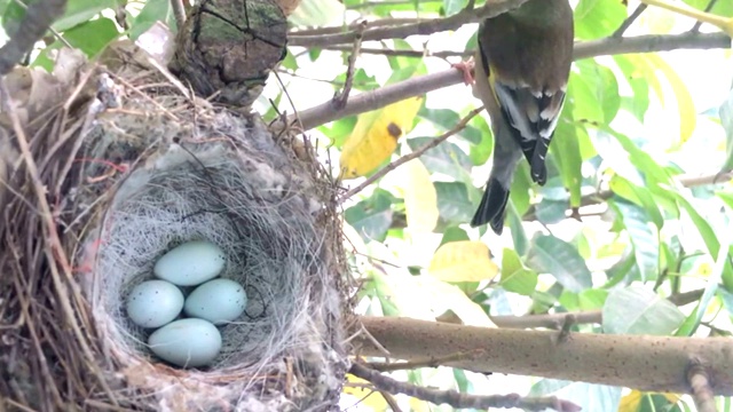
farther object (the speckled egg at 190,263 | the tree branch at 456,78) ... the tree branch
the speckled egg at 190,263 len ... 1.9 cm
the pale blue egg at 187,342 length estimate ... 1.8 cm
the pale blue egg at 187,342 est. width ... 1.2 cm
the pale blue egg at 187,342 observed depth ... 36.1 cm
measured distance the tree branch at 456,78 to the pale blue egg at 187,342 ... 12.8 cm
